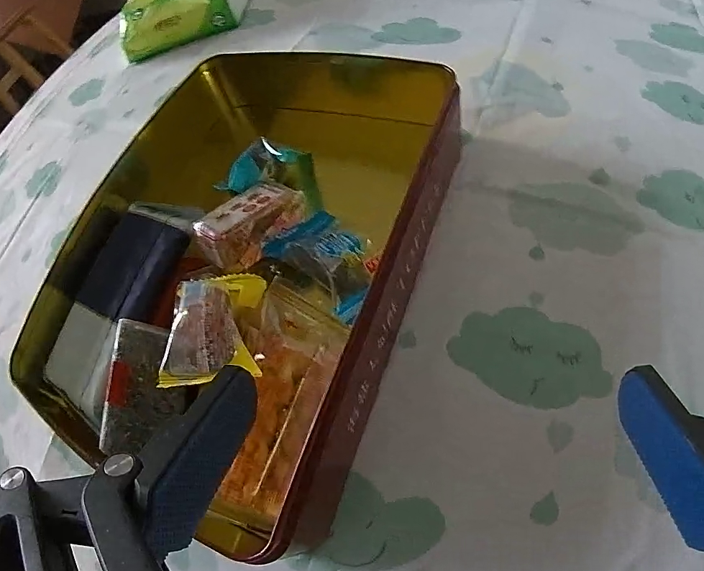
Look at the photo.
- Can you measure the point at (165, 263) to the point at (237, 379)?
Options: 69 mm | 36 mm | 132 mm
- 132 mm
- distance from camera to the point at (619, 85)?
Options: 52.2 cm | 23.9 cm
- 23.9 cm
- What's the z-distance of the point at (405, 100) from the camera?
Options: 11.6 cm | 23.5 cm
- 23.5 cm
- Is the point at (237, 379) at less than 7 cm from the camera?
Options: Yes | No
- No
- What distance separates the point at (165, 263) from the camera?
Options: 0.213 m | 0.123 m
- 0.213 m
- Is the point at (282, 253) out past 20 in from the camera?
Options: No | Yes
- No
